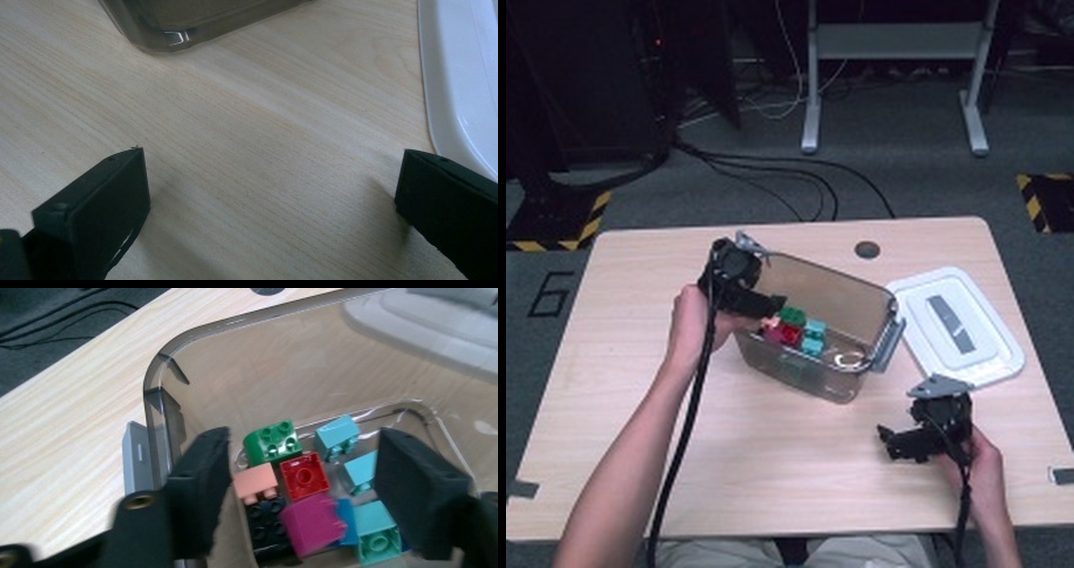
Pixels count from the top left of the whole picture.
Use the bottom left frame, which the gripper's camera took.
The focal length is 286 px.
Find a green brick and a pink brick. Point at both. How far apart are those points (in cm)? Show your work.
Green brick: pixel (275, 438), depth: about 24.3 cm
Pink brick: pixel (255, 480), depth: about 22.0 cm
Offset across the image: about 3.5 cm
Depth offset = 24.3 - 22.0 = 2.3 cm
Total distance = sqrt(offset across the image^2 + depth offset^2) = sqrt(3.5^2 + 2.3^2) = 4.2 cm
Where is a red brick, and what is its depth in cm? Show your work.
Location: (302, 475)
Opposite edges: (284, 481), (323, 470)
Span in the image = sqrt((323 - 284)^2 + (481 - 470)^2) = 41 px
Physical span: about 3.2 cm
Depth = focal length * physical span / span in the image = 286 * 3.2 / 41 = 22.3 cm
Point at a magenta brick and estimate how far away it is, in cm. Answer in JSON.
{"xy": [313, 522], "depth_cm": 20.1}
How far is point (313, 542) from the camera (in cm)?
19.6
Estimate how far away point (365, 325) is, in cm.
18.6
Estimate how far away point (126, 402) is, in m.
0.297
